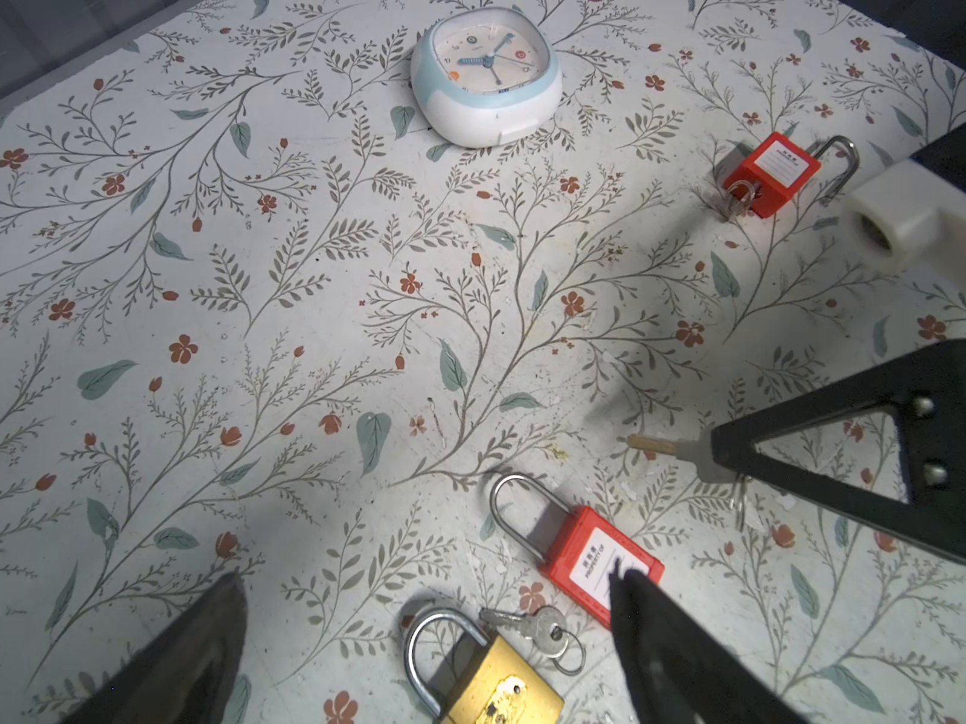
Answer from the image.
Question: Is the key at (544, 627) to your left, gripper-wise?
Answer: No

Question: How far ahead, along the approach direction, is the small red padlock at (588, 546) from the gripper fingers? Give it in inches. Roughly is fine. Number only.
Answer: 3

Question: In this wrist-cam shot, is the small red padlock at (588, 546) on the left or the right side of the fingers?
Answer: right

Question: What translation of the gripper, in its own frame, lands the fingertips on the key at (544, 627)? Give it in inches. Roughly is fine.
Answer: 2 right; 5 down; 3 forward

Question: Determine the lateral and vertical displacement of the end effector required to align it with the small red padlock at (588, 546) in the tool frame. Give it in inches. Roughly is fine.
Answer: 3 right; 3 down

